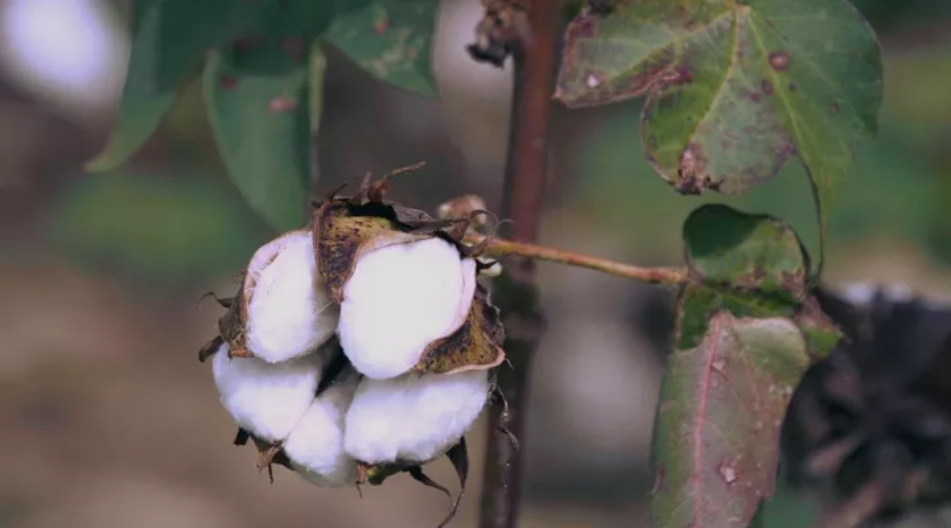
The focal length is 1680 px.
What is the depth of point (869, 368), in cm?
56.3
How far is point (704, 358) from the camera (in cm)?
43.5
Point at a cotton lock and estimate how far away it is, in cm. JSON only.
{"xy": [403, 304], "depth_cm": 38.6}
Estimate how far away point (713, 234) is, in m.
0.45
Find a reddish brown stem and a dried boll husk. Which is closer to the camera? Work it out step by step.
Reddish brown stem: pixel (576, 259), depth ≈ 42.5 cm
Dried boll husk: pixel (403, 291), depth ≈ 38.6 cm
Compare the depths: 38.6 < 42.5
Closer to the camera: dried boll husk
